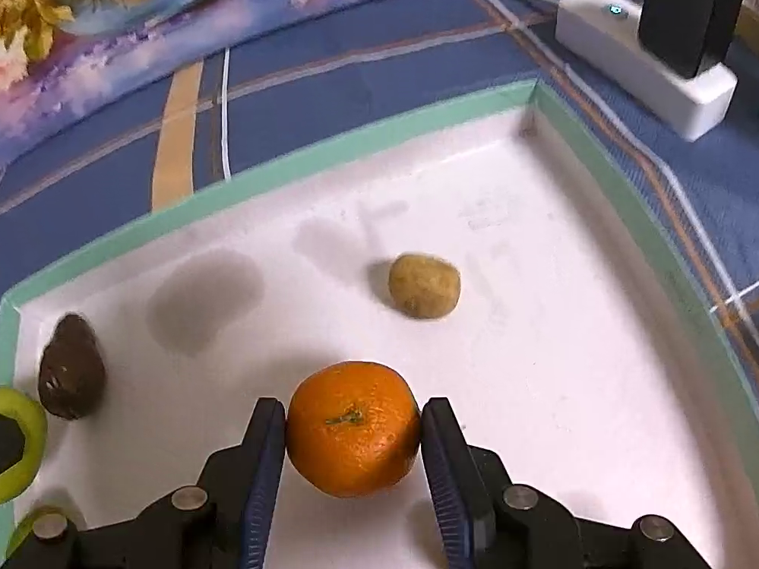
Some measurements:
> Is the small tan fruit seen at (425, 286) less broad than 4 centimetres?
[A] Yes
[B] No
[A] Yes
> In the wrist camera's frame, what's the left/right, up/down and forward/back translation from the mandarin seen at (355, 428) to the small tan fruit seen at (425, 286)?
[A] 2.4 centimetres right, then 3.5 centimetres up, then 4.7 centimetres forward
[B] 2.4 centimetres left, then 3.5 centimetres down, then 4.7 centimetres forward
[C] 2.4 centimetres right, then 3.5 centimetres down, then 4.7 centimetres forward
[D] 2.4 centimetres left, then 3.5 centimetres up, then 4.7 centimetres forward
[A] 2.4 centimetres right, then 3.5 centimetres up, then 4.7 centimetres forward
